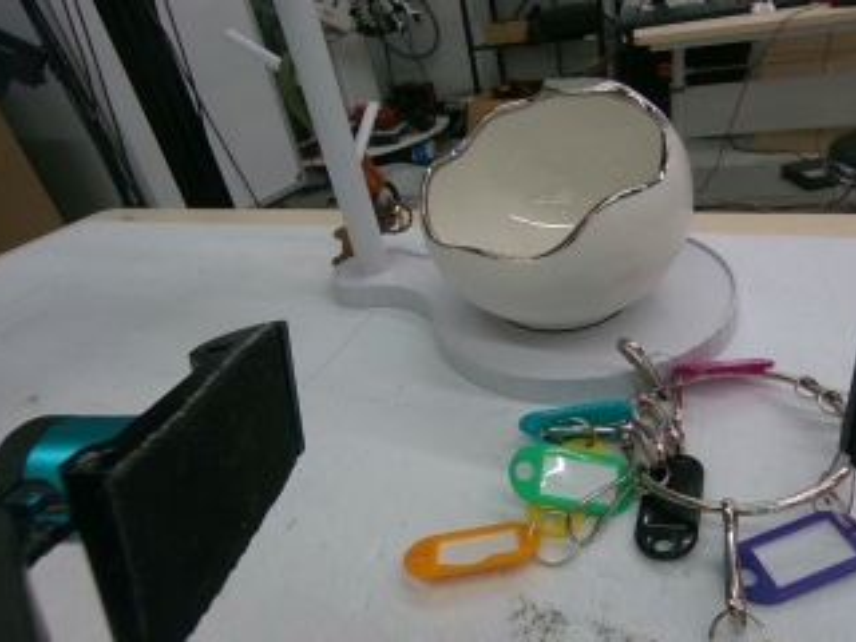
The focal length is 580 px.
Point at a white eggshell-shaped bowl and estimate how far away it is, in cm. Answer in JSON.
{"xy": [557, 196], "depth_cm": 33.5}
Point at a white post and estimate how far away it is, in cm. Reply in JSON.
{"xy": [359, 204], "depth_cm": 36.2}
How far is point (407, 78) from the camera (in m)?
3.229
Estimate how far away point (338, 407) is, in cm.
29.0
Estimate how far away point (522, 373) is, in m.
0.272
